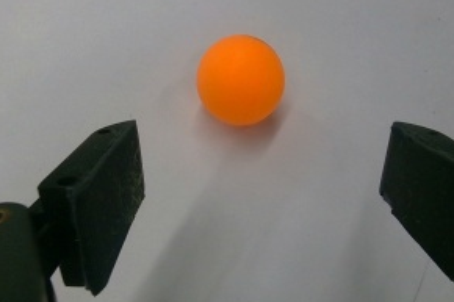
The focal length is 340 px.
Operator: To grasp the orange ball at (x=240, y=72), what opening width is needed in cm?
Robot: about 3.7 cm
